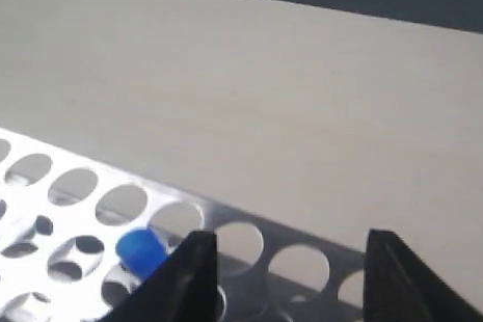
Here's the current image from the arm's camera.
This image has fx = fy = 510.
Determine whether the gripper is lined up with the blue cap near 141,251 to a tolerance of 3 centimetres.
No.
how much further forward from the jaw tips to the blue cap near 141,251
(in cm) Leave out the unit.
2.1
